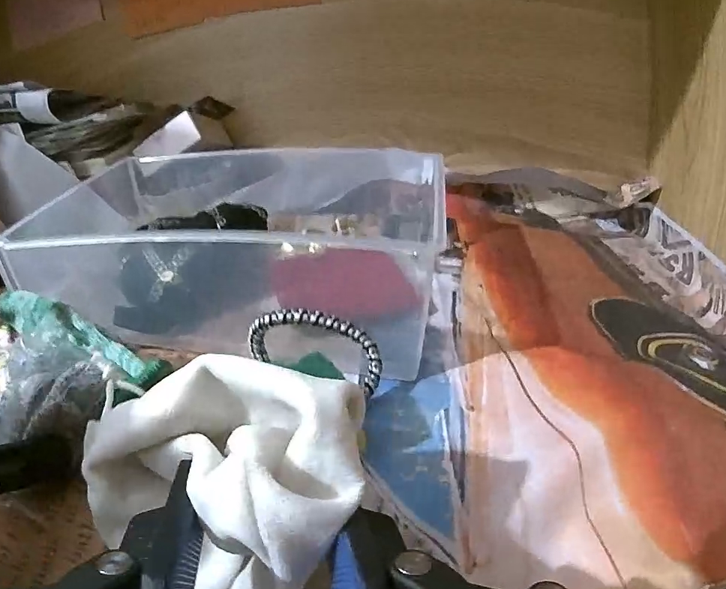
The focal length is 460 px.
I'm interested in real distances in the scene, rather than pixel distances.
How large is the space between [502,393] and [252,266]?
0.422 feet

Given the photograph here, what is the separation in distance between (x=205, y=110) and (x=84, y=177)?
13.4cm

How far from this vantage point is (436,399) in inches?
8.14

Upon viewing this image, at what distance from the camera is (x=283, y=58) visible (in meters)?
0.407

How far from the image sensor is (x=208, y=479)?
9.4 centimetres

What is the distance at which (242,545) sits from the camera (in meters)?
0.094

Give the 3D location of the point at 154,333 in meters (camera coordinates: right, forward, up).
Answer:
(-0.114, 0.235, -0.020)

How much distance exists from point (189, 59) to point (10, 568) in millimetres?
465

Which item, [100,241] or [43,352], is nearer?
[43,352]

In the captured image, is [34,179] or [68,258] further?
[34,179]

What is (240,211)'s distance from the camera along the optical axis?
0.956 ft

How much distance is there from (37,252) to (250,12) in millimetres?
316

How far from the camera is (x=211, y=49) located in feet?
1.335

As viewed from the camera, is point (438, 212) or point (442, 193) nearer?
point (438, 212)

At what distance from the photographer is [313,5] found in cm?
37.6

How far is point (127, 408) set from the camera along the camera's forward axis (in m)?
0.115

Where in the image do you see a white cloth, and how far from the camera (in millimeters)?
(264, 438), 103 millimeters

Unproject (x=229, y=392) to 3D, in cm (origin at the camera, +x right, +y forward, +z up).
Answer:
(-3.5, 11.6, -2.6)
